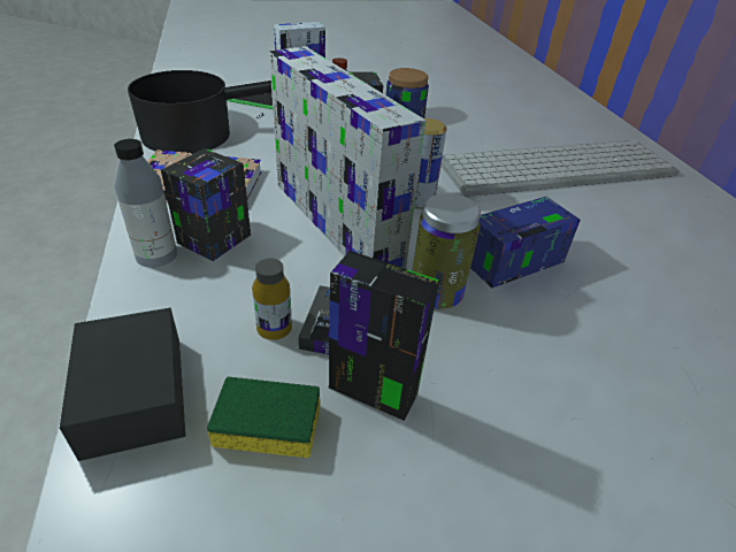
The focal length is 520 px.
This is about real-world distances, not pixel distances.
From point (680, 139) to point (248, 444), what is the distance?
39.71 inches

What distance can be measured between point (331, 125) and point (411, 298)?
306 mm

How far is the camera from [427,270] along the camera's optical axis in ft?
2.04

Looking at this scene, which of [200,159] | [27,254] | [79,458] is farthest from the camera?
[27,254]

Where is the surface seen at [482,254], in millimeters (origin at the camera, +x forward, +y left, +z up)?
(693, -154, 29)

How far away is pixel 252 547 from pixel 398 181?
0.40 m

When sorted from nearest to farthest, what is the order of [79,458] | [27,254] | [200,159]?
[79,458]
[200,159]
[27,254]

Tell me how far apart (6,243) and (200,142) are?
1.25 m

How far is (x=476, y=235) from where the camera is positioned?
1.961 feet

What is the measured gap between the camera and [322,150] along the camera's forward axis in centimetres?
68.4

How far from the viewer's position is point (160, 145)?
3.036 feet

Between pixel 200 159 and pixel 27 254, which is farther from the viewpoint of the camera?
pixel 27 254

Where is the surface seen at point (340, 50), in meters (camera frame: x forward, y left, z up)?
(1.459, 0.076, 0.639)

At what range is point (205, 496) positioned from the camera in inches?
17.94

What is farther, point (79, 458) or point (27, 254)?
point (27, 254)

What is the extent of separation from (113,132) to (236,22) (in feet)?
3.75

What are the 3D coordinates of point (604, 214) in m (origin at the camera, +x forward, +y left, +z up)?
(0.858, -0.392, 0.102)

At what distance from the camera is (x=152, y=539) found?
0.42 meters

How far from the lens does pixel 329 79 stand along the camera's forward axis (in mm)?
653

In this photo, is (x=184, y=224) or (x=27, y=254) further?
(x=27, y=254)

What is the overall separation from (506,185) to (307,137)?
14.44 inches

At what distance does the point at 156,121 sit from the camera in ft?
2.93

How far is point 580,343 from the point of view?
62.7cm
